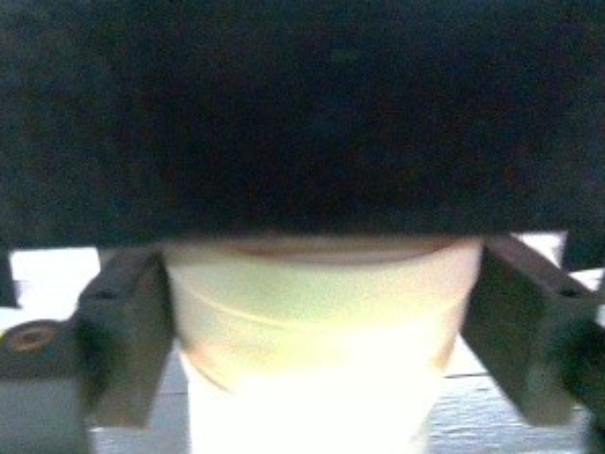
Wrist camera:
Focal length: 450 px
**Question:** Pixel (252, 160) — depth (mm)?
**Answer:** The camera is 46 millimeters from pixel (252, 160).

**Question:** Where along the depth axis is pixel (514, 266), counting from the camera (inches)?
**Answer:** Approximately 4 inches.

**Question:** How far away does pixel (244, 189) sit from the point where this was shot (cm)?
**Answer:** 5 centimeters or so.

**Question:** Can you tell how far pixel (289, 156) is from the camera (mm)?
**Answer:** It's 46 millimeters away.

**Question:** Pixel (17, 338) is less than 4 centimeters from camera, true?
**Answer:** No.

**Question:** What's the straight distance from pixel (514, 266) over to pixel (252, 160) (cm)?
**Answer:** They're about 8 centimeters apart.

